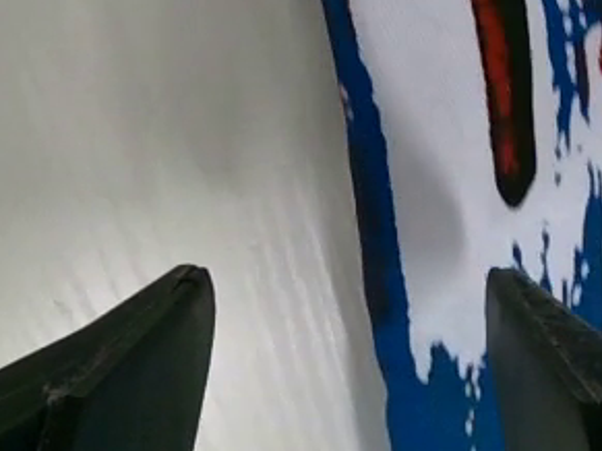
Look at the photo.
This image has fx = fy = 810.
How much distance separates the camera from the spot at pixel <263, 396>? (in m) 0.188 meters.
How much distance separates the camera from the spot at pixel <234, 245>? (in m) 0.171 meters.
How much distance separates the camera from the spot at pixel <127, 56>? (in m) 0.153 meters.
How much distance separates the camera from the spot at pixel <334, 340>? (in m) 0.182 meters.
How much distance separates the camera from the spot at pixel <238, 149>? (in m) 0.162 meters.
How much distance separates the camera from the spot at pixel <400, 135>? (in m) 0.162 meters.
